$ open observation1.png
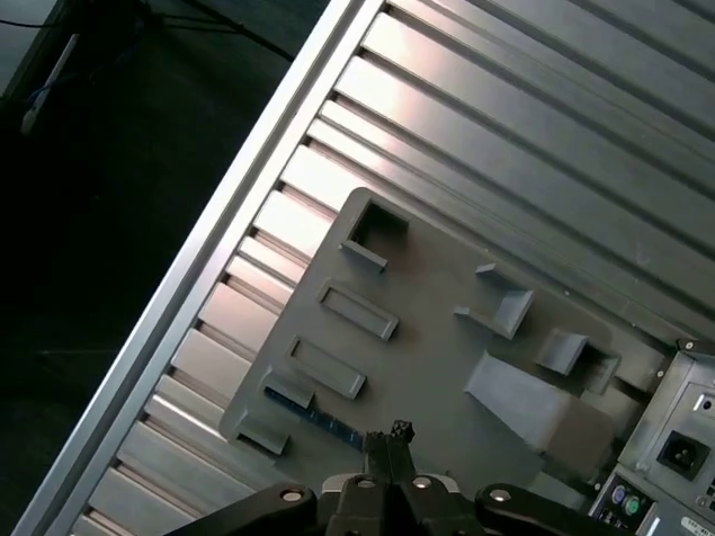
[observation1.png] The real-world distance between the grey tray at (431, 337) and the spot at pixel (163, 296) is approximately 19.8 cm.
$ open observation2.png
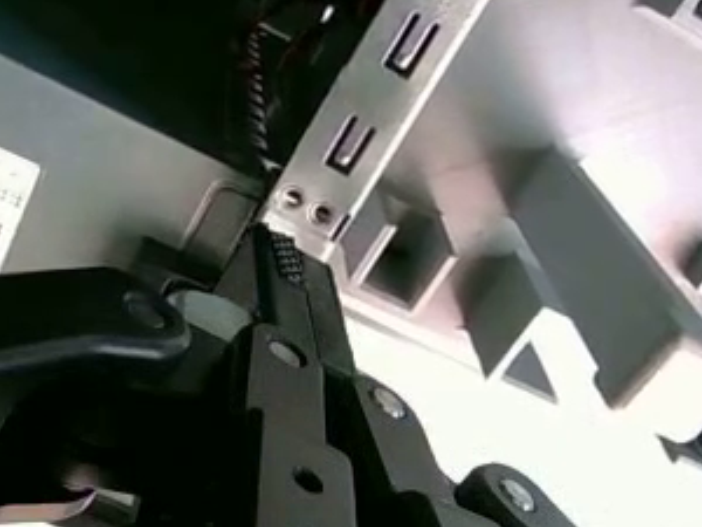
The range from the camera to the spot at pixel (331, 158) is 18.7 cm.
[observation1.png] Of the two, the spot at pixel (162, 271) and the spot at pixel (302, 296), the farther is the spot at pixel (162, 271).
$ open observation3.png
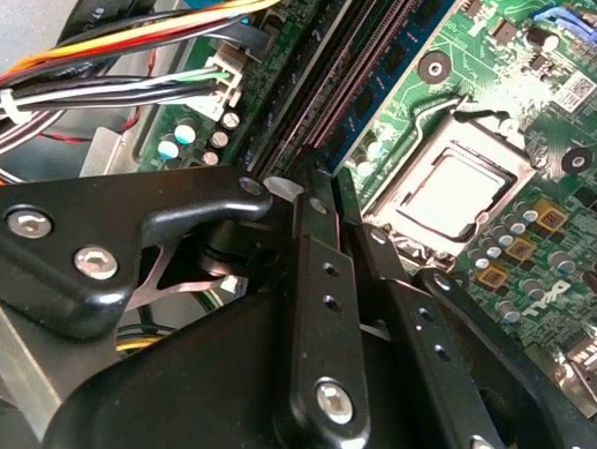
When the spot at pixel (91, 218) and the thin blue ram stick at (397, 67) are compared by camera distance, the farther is the thin blue ram stick at (397, 67).
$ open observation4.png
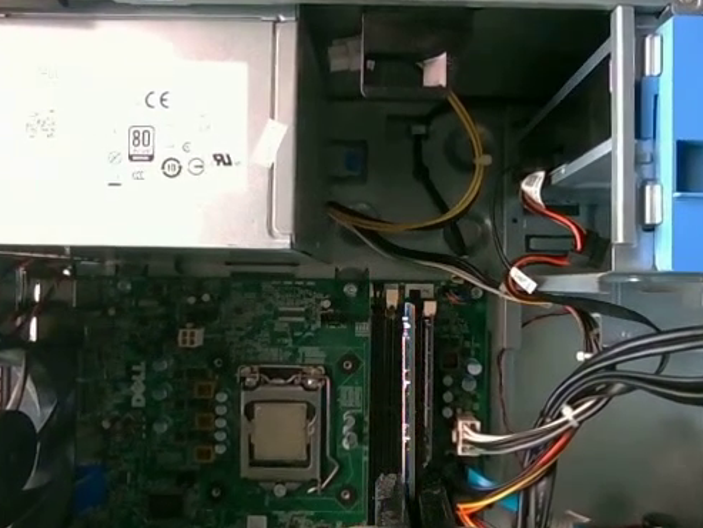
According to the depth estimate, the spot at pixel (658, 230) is 17.8 cm from the camera.
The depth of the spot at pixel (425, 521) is 11.4 cm.
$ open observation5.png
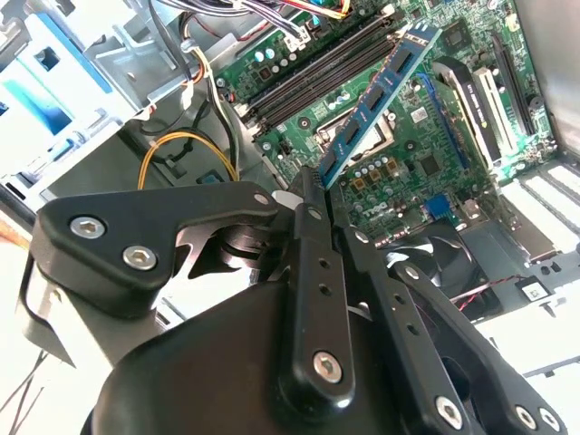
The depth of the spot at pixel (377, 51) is 30.2 cm.
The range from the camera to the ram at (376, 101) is 15.3 cm.
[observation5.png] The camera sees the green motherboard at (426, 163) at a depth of 35.8 cm.
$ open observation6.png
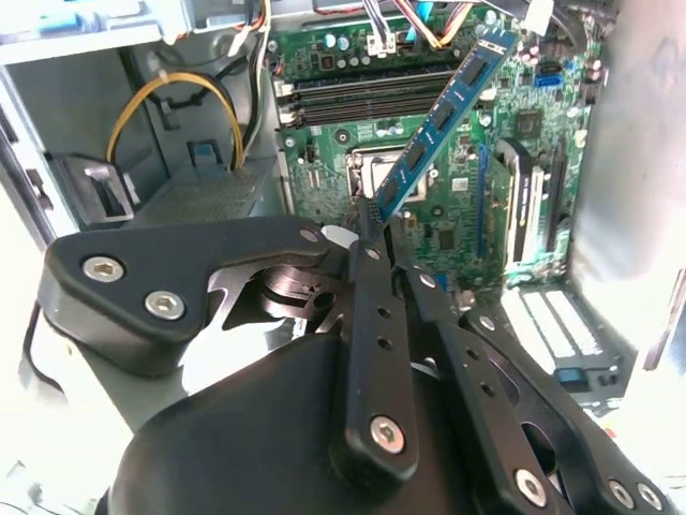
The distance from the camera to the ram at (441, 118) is 15.5 cm.
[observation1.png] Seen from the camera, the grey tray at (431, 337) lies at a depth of 32.0 cm.
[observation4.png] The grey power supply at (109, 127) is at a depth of 19.2 cm.
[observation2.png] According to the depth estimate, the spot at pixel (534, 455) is 44.8 cm from the camera.
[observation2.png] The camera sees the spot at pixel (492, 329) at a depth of 38.2 cm.
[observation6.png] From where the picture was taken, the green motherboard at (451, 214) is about 37.7 cm away.
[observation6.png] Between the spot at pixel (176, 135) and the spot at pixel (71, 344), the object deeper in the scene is the spot at pixel (176, 135).
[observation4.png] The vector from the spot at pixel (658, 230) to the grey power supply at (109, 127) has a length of 18.3 cm.
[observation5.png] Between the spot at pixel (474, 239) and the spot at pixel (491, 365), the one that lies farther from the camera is the spot at pixel (474, 239).
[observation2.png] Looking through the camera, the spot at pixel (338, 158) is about 18.7 cm away.
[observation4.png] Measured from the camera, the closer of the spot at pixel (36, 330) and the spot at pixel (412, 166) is the spot at pixel (36, 330).
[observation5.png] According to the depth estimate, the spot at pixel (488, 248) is 31.6 cm from the camera.
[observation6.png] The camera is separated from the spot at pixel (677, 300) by 23.2 cm.
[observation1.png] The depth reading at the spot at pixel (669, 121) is 33.5 cm.
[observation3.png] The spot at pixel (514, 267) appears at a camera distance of 21.7 cm.
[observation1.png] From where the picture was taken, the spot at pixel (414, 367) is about 31.9 cm away.
